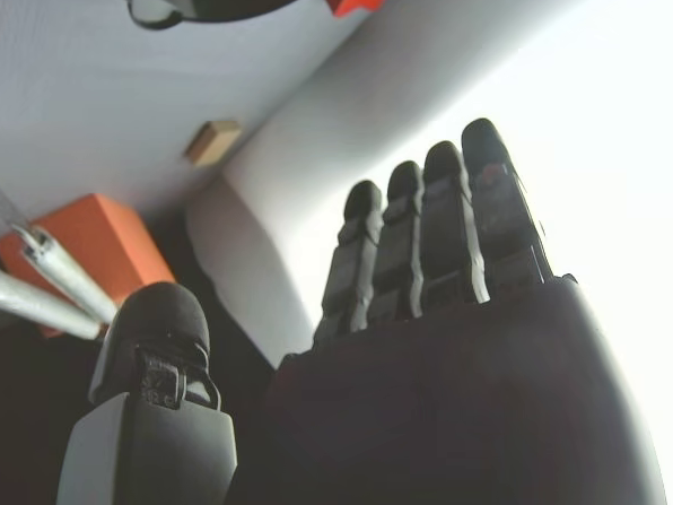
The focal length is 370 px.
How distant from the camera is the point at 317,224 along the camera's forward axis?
43.3 cm

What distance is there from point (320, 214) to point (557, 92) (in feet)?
0.830

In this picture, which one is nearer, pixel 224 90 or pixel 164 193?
pixel 224 90

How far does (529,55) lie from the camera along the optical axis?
0.904ft

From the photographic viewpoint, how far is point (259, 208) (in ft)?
1.530

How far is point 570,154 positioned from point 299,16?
0.773 feet

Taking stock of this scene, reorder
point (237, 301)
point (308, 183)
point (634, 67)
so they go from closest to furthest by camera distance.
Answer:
point (634, 67)
point (308, 183)
point (237, 301)

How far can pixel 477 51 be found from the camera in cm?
29.1

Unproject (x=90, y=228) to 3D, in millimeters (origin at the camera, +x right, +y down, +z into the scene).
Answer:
(-223, -21, 354)

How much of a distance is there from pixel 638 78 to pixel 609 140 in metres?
0.045

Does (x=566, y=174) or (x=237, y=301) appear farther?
(x=237, y=301)

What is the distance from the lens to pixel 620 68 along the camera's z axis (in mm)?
252

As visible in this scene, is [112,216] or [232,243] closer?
[112,216]

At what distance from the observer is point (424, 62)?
314 millimetres

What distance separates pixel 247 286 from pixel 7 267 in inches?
9.71

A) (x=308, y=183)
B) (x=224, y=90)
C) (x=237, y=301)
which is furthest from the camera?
(x=237, y=301)

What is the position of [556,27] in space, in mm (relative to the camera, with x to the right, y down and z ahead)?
(157, -162, 259)

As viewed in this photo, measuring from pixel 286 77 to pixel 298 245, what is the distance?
0.188 m

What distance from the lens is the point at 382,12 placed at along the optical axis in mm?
315

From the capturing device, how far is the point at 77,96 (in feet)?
0.765

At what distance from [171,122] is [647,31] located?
354mm

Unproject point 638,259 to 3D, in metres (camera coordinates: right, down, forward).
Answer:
(0.262, 0.006, 0.303)

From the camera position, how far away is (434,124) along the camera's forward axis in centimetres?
33.2
